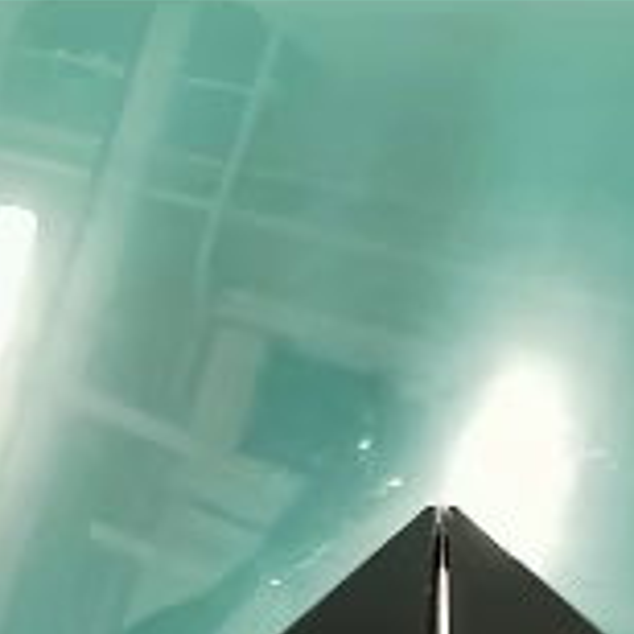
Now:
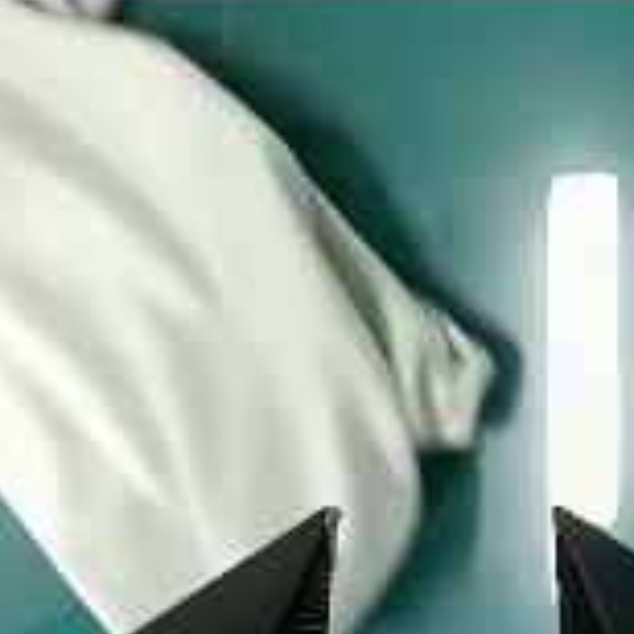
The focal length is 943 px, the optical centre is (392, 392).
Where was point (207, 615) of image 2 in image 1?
on the gripper
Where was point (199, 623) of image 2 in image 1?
on the gripper
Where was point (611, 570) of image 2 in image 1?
on the gripper
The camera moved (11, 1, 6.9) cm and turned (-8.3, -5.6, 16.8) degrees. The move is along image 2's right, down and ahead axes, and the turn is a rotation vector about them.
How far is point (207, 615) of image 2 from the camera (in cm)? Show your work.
In image 1: it moves with the camera, so can't triangulate
Depth by eye ~ 12.1 cm
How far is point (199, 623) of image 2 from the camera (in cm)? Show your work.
In image 1: it moves with the camera, so can't triangulate
Depth by eye ~ 11.9 cm
